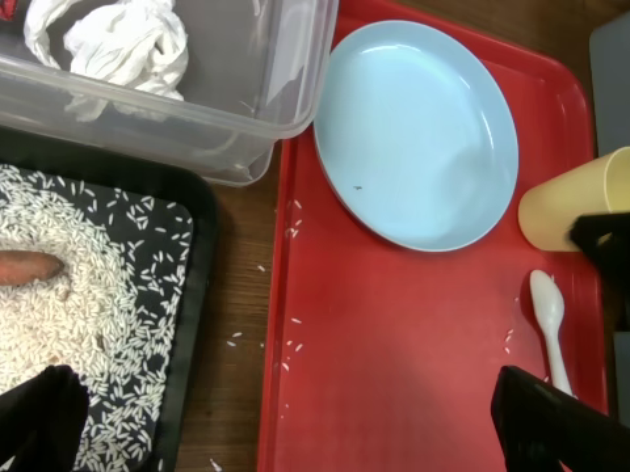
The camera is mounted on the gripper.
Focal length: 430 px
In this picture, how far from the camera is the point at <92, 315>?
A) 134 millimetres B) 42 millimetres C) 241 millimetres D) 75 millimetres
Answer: C)
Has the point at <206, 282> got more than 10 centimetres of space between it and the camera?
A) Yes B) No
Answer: A)
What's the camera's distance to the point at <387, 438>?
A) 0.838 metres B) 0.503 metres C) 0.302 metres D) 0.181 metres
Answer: C)
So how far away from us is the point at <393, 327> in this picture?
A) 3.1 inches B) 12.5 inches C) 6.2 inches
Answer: B)
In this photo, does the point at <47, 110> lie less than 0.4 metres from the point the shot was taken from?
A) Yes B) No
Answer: A)
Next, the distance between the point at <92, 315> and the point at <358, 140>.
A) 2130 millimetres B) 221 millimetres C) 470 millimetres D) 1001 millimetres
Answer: B)
